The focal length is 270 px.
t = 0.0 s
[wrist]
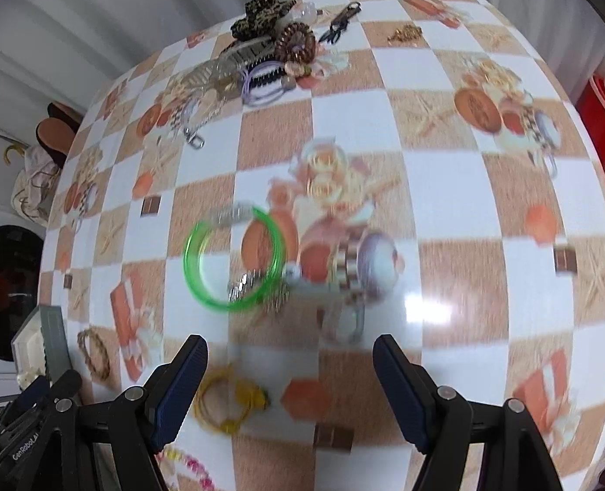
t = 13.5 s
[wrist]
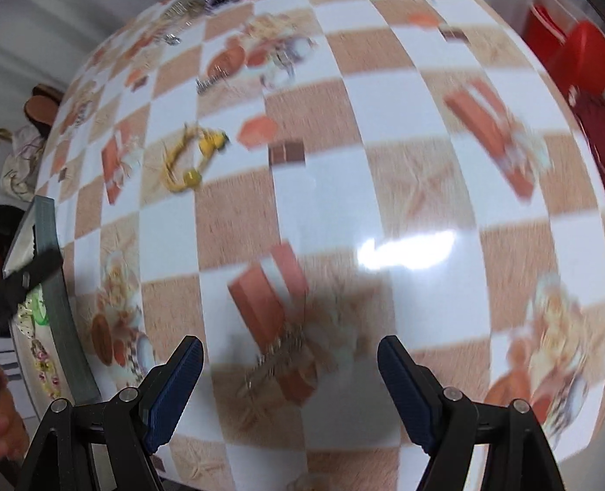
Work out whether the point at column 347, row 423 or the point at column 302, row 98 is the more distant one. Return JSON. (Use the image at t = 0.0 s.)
{"estimate": "point at column 302, row 98"}
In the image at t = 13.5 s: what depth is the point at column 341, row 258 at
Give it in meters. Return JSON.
{"estimate_m": 0.161}
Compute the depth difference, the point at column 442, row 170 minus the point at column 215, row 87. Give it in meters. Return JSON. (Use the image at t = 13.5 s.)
{"estimate_m": -0.056}
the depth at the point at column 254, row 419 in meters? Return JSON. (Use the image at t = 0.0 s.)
{"estimate_m": 0.155}
